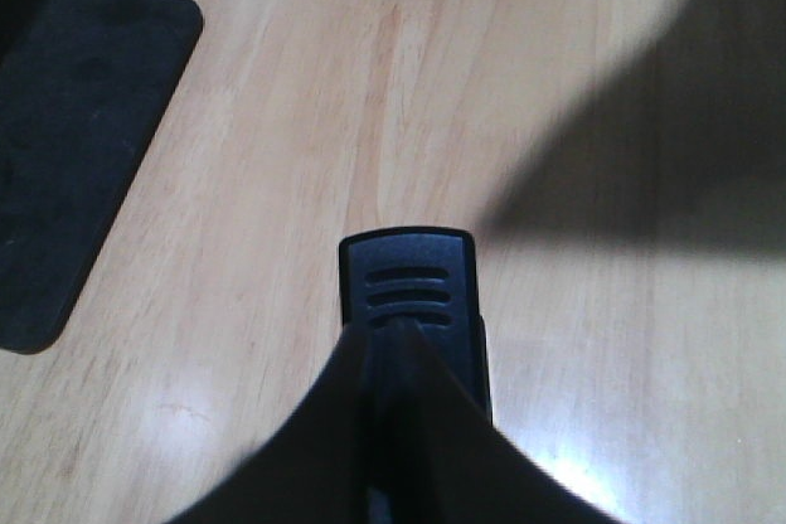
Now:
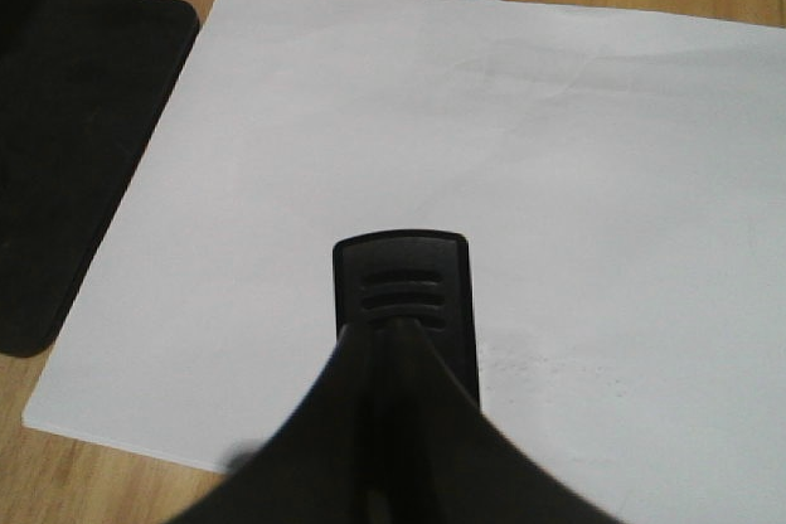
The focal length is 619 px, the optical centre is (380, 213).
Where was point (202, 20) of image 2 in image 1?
[205, 20]
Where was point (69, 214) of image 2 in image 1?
[74, 211]
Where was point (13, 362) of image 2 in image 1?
[17, 359]
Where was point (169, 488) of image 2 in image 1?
[173, 484]
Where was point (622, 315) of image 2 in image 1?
[628, 312]
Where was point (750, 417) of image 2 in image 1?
[755, 414]
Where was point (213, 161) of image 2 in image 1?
[217, 159]
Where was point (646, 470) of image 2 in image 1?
[652, 467]
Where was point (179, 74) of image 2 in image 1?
[183, 72]
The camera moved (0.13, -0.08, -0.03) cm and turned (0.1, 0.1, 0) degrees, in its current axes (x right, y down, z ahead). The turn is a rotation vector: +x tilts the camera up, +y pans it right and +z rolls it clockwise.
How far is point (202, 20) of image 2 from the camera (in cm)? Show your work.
Match in image 1: (205, 20)
Lens distortion: small
Corrected for the turn = (205, 20) rotated by (-0.1, -0.1, 0) degrees = (204, 21)
Disparity in x = 204 - 202 = 2 px, too small to triangulate
Depth by eye ≈ 31.5 cm
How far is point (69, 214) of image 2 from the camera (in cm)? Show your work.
Match in image 1: (74, 211)
Lens distortion: small
Corrected for the turn = (74, 211) rotated by (-0.1, -0.1, 0) degrees = (73, 212)
Disparity in x = 73 - 69 = 4 px, too small to triangulate
Depth by eye ≈ 26.5 cm
